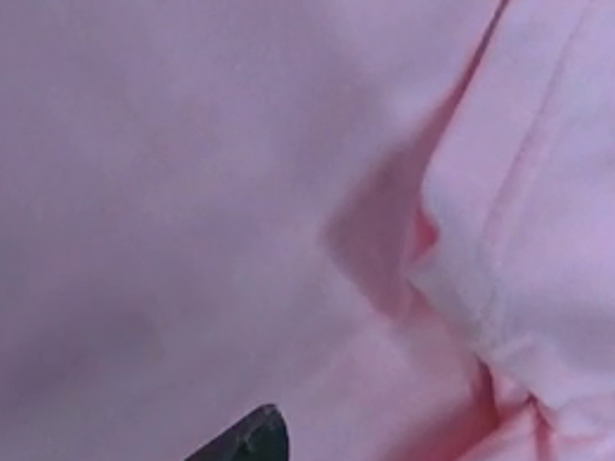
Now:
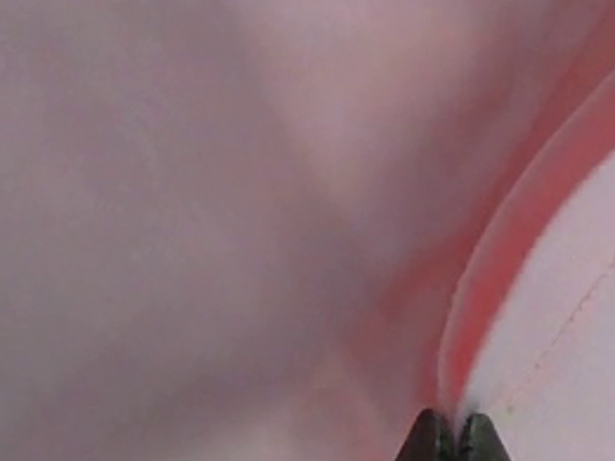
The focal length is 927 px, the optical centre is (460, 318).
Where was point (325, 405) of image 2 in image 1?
[332, 250]
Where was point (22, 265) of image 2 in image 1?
[19, 96]
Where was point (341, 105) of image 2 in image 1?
out of view
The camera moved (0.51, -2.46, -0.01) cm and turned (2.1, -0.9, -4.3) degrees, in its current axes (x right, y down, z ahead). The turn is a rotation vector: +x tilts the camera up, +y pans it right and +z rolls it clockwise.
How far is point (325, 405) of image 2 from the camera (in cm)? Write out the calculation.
In image 1: (332, 250)
Lens distortion: small
With the camera's turn undone = (332, 250) rotated by (-2.1, 0.9, 4.3) degrees = (351, 275)
Disparity in y = 275 - 405 = -130 px
Pixels from centre = 275 - 318 = -43 px
Depth = (focal length · move down - pixels from centre · move ahead) / disparity = (927 · (-2.46) - (-43) · (-0.01)) / (-130) = (-2280.42 - 0.43) / (-130) = -2280.85 / (-130) = 17.5 cm
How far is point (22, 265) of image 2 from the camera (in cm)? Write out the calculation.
In image 1: (19, 96)
Lens distortion: small
With the camera's turn undone = (19, 96) rotated by (-2.1, 0.9, 4.3) degrees = (57, 102)
Disparity in y = 102 - 265 = -163 px
Pixels from centre = 102 - 318 = -216 px
Depth = (focal length · move down - pixels from centre · move ahead) / disparity = (927 · (-2.46) - (-216) · (-0.01)) / (-163) = (-2280.42 - 2.16) / (-163) = -2282.58 / (-163) = 14.0 cm
